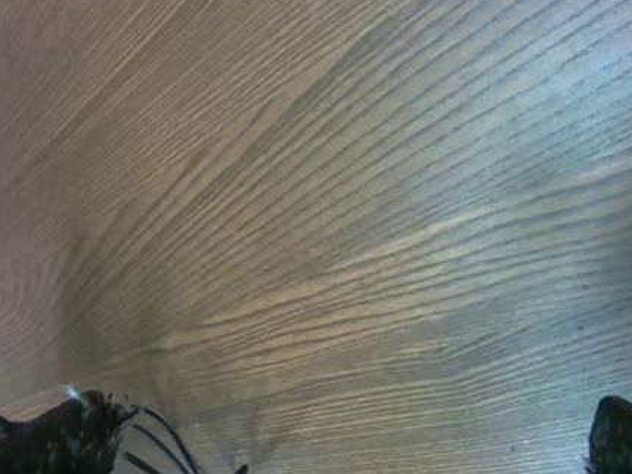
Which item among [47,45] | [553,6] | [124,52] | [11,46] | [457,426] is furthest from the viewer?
[11,46]

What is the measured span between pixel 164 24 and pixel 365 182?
0.201 metres

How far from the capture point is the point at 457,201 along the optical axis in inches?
10.60

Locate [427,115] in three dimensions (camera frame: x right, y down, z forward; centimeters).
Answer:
(6.4, -6.9, 27.0)

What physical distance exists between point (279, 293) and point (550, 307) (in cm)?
18.5

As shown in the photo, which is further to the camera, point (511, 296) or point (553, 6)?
point (511, 296)

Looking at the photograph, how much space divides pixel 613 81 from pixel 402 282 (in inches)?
6.22

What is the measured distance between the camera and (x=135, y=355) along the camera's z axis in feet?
1.522

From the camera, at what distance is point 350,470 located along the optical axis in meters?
0.349

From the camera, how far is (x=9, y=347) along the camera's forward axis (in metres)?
0.594

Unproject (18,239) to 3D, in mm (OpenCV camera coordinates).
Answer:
(-314, 3, 538)

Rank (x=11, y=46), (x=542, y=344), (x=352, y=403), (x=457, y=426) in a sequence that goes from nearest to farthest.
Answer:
(x=542, y=344)
(x=457, y=426)
(x=352, y=403)
(x=11, y=46)

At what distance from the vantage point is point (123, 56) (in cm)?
39.8

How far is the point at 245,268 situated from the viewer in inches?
14.45

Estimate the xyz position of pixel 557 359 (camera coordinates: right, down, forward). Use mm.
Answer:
(135, 68, 254)

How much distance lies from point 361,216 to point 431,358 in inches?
3.95

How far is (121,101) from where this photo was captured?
0.408m

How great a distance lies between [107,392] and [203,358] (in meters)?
0.154

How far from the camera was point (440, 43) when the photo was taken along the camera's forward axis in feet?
0.849

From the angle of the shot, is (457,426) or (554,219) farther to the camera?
(457,426)

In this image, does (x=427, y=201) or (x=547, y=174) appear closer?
(x=547, y=174)

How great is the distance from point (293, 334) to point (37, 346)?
1.181 ft

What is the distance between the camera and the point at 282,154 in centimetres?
33.0
